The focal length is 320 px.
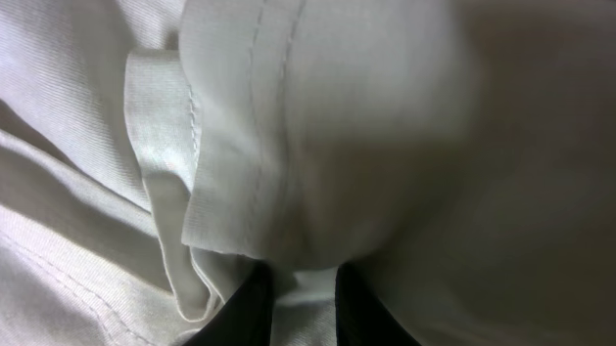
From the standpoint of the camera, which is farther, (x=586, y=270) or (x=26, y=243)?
(x=26, y=243)

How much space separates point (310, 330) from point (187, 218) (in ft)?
0.173

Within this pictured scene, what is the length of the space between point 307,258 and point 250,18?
6.8 cm

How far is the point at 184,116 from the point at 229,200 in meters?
0.027

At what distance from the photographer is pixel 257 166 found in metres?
0.089

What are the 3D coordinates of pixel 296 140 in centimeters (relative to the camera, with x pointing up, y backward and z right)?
(0.9, -8.6, -0.3)

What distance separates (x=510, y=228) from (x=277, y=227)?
6.3cm

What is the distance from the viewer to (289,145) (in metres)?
0.087

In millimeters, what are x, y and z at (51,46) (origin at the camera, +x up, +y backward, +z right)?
(37, -91, -75)

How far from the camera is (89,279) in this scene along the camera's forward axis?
113mm

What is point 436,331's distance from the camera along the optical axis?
9.5 centimetres

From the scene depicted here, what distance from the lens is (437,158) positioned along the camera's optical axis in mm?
83

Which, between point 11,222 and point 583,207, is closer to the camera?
point 583,207

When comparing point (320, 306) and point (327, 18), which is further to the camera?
point (320, 306)

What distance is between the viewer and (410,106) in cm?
8.0

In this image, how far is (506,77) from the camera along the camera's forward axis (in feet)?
0.249

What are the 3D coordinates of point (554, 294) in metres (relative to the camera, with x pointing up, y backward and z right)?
(-0.034, -0.088, 0.068)

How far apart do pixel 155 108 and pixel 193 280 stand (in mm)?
56

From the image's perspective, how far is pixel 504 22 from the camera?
7.2 cm

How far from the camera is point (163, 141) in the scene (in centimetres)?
9.4

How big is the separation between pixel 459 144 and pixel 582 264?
4.7 centimetres
